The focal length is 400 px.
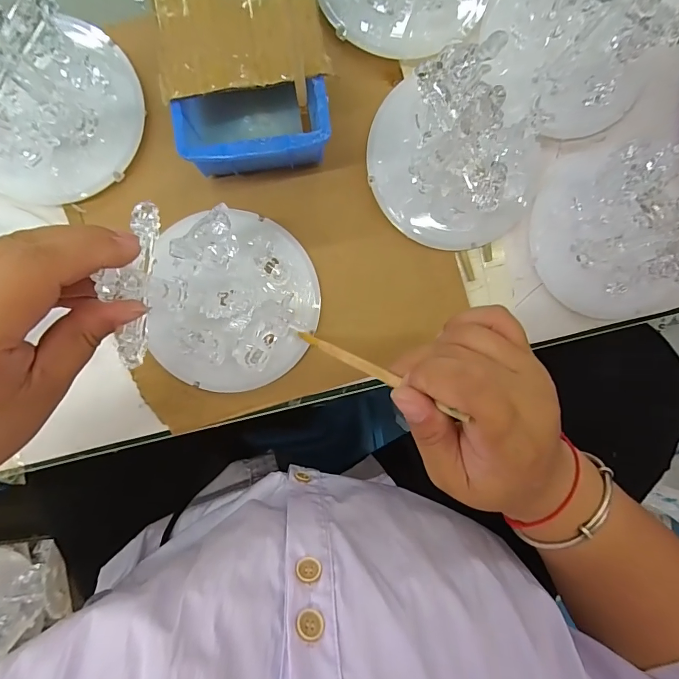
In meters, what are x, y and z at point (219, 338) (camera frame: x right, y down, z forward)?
(-0.085, -0.001, 0.289)

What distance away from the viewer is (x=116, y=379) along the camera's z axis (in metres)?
0.301

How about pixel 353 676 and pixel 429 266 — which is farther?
pixel 429 266

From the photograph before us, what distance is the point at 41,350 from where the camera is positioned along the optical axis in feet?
0.544

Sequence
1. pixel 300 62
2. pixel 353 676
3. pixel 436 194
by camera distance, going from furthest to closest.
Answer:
pixel 436 194 > pixel 300 62 > pixel 353 676

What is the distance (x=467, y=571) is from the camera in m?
0.218

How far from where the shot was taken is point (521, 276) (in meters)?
0.318

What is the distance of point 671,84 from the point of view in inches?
12.48

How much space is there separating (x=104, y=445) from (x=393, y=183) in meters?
0.292

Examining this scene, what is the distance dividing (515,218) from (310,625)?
29.7 centimetres

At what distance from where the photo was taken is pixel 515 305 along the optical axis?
32.0 cm

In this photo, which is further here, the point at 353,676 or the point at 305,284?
the point at 305,284

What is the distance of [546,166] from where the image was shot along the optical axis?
0.315m

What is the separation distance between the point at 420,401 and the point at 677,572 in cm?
20.8

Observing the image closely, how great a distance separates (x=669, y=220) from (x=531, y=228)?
9.4cm

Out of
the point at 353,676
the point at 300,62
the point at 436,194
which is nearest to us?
the point at 353,676

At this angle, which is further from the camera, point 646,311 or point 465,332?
point 646,311

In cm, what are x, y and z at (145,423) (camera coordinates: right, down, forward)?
(-14.5, 6.3, 30.3)

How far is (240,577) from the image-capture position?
0.202 m

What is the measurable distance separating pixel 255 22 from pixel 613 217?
0.854 ft

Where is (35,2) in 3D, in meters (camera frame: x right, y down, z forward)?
(-0.155, -0.171, 0.206)

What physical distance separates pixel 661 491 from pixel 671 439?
0.450 m

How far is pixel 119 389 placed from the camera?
301 mm
